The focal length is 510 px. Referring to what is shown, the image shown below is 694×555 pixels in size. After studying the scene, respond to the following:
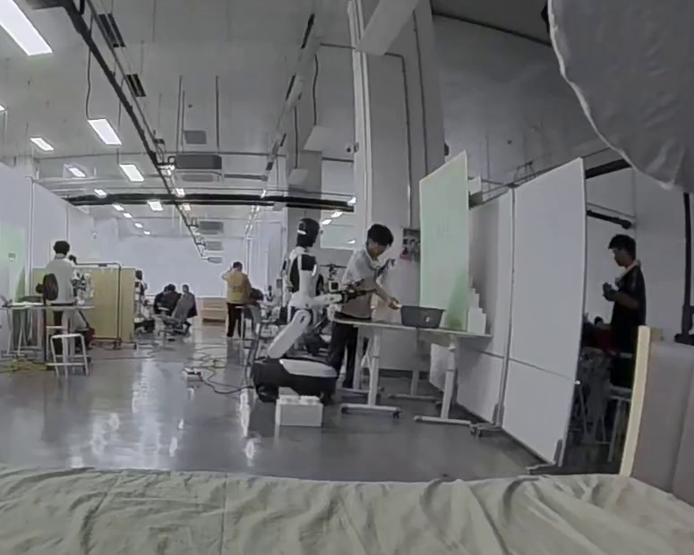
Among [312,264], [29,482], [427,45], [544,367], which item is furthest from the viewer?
[427,45]

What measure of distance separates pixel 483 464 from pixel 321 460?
1.01 m

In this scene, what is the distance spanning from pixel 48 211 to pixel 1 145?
1.32 m

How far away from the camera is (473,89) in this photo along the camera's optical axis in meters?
7.49

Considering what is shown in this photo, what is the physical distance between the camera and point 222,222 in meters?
7.35

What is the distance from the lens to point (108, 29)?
6.23 meters

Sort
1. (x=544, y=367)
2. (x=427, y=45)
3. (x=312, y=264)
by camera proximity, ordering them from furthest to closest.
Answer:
(x=427, y=45) > (x=312, y=264) > (x=544, y=367)

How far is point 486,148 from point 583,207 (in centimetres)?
516.2

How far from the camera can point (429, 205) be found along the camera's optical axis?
4871mm

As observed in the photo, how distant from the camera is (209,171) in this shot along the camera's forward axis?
7714 millimetres

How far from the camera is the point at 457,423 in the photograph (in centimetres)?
393.5

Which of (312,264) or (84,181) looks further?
(84,181)

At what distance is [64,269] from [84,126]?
2.71 meters

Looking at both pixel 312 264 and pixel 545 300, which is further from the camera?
pixel 312 264

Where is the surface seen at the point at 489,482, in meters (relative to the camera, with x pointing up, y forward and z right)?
(-0.431, 1.096, 0.346)

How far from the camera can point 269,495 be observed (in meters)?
0.87

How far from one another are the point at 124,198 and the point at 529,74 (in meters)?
6.47

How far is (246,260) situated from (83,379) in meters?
3.30

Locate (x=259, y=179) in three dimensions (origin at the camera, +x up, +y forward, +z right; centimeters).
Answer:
(154.1, 792.9, -128.3)

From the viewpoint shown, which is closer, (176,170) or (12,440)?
(12,440)

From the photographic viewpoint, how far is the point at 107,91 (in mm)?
6623

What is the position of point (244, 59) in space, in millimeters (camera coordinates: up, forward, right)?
(3250, 7187, -1245)

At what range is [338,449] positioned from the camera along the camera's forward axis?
3.00 metres
